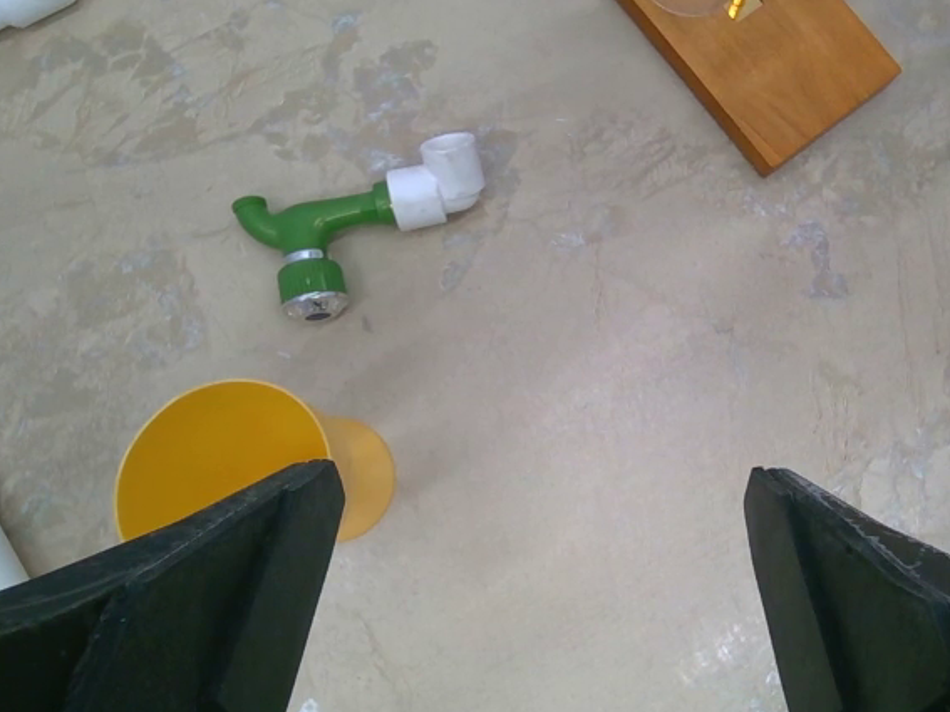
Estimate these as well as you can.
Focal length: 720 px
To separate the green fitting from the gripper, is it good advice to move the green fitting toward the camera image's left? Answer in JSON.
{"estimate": "yes"}
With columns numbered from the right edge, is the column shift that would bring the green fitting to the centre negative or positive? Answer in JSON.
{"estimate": "negative"}
